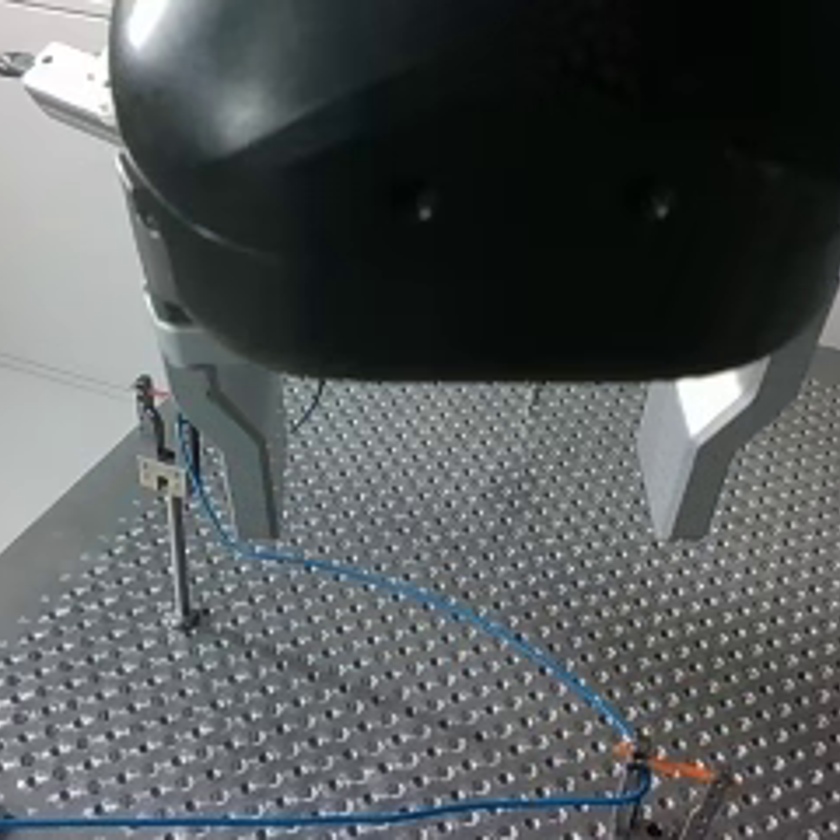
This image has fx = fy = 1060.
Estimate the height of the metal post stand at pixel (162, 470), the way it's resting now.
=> It stands 16.0 cm high.
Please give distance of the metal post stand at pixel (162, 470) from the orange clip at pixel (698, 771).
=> Approximately 31.0 cm.
